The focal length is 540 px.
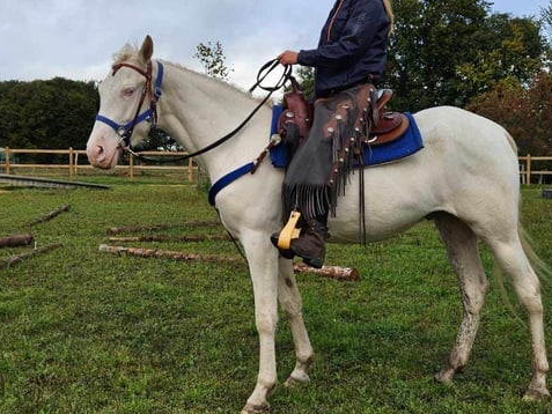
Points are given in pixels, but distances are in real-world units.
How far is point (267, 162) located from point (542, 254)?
689 cm

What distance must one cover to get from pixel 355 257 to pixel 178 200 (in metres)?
10.1

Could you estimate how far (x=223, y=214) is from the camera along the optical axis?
4.15m

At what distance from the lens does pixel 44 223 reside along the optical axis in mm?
12362

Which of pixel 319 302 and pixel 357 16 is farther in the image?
pixel 319 302

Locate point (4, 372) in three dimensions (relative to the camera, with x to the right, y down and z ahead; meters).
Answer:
(-2.21, 1.35, 4.31)

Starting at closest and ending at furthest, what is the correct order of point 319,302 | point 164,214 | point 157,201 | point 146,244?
point 319,302, point 146,244, point 164,214, point 157,201

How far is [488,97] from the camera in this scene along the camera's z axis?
3450cm

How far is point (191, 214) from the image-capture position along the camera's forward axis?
14.3 metres

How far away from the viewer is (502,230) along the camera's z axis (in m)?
4.15

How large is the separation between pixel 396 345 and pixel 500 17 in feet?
158

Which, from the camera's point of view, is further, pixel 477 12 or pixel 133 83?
pixel 477 12

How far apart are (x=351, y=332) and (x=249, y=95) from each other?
8.51 feet

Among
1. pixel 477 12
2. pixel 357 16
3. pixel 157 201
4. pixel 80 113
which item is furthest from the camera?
pixel 80 113

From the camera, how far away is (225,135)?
4.27 meters

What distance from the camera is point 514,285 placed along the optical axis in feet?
14.1

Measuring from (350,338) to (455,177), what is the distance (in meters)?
1.96

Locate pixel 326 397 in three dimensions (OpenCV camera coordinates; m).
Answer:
(0.38, 1.42, 4.06)

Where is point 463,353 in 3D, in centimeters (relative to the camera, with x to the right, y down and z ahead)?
(152, 119, 448)

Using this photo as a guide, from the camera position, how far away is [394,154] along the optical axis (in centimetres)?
408

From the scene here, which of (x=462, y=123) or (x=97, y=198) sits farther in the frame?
(x=97, y=198)

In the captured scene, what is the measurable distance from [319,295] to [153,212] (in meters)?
8.82

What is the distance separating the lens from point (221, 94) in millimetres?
4385
